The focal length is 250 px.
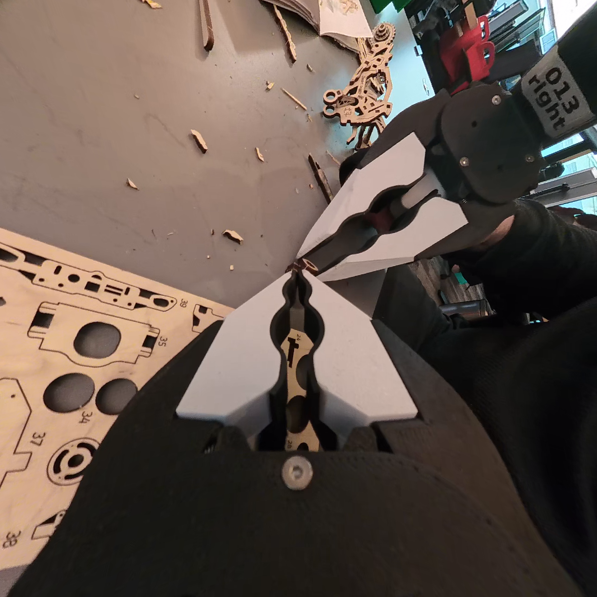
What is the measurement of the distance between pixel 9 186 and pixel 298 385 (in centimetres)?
14.8

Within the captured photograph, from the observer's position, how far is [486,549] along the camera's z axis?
0.040 meters

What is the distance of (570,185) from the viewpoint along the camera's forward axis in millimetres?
1555

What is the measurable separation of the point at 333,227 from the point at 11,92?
0.140 m

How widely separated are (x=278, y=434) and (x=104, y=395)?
0.275ft

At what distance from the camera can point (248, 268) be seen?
0.147m

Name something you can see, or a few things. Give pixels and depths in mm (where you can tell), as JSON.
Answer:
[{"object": "booklet", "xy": [323, 19], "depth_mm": 256}, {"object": "ring", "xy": [310, 265]}, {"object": "part-built wooden model", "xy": [365, 93], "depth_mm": 243}]

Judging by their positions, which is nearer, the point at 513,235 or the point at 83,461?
the point at 83,461

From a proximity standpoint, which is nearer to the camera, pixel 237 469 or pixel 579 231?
pixel 237 469

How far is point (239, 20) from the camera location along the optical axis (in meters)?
0.178

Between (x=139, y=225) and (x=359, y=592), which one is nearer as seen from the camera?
(x=359, y=592)

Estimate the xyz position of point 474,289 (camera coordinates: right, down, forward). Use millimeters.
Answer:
(2251, -121, 3195)

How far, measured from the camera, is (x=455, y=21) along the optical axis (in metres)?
1.245

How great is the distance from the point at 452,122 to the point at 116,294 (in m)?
0.200

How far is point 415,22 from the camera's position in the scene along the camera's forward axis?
347.9cm

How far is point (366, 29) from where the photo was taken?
0.961 ft

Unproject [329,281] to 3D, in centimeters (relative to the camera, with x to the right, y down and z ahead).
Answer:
(2.5, -1.3, 19.8)

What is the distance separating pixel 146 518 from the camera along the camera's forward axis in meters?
0.043
